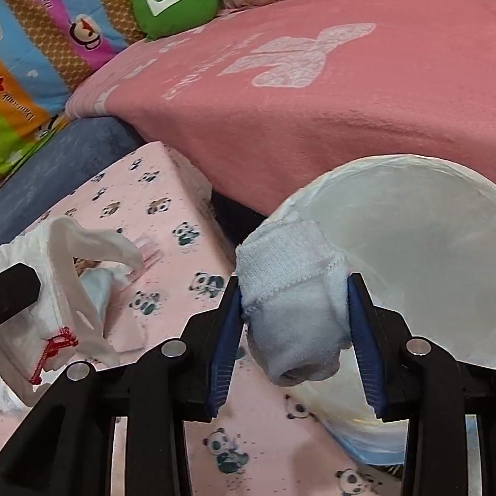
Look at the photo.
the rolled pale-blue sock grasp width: 1.4 inches
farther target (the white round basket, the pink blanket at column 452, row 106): The pink blanket
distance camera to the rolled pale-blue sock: 4.0 inches
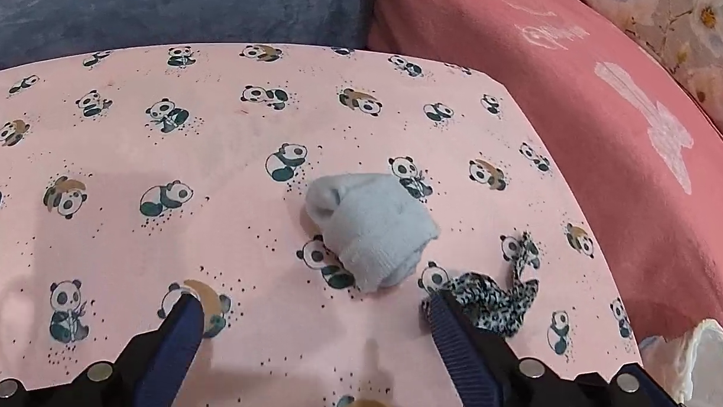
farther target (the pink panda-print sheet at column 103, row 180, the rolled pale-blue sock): The pink panda-print sheet
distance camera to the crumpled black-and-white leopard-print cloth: 7.0 inches
